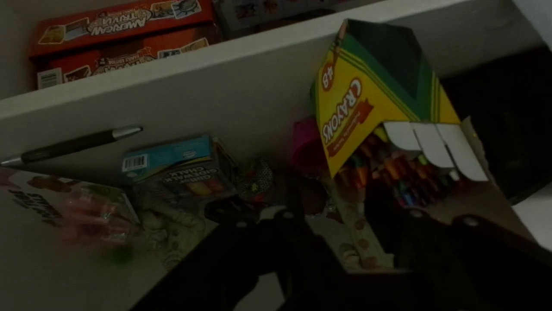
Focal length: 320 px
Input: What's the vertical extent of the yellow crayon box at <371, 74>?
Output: 3.1 inches.
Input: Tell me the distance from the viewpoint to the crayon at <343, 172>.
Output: 8.5 inches.
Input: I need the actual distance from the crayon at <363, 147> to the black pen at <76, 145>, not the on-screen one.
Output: 9.5 inches.
